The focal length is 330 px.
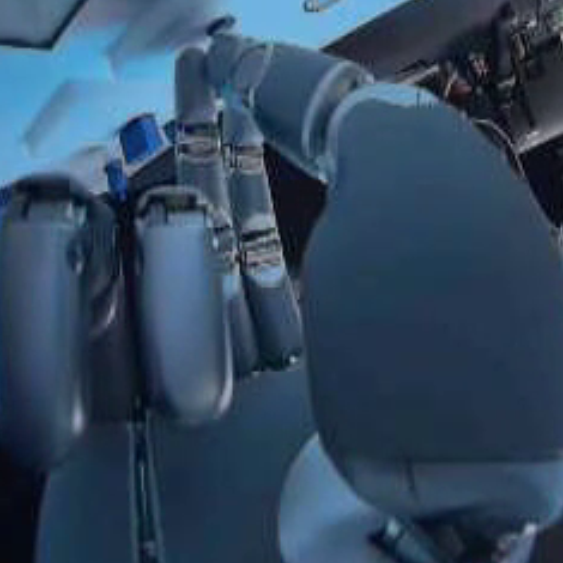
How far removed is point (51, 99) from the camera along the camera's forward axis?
4.21 inches

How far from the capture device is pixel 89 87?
11.3 centimetres

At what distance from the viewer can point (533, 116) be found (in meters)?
1.018

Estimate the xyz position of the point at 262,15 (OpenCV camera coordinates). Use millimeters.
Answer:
(-10, -90, 117)

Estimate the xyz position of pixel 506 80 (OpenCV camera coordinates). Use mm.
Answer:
(409, -270, 435)

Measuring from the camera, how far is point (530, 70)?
982 mm

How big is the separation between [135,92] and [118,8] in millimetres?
61

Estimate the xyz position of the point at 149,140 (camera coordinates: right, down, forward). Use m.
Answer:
(-0.075, -0.060, 0.164)

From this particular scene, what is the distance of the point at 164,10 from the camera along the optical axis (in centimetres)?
8.7

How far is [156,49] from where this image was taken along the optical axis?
10.7cm

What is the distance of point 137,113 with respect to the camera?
158 millimetres

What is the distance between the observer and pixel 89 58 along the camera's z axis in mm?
96

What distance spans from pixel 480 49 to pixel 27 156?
665mm

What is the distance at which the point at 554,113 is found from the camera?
39.26 inches

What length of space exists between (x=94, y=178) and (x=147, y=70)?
191mm
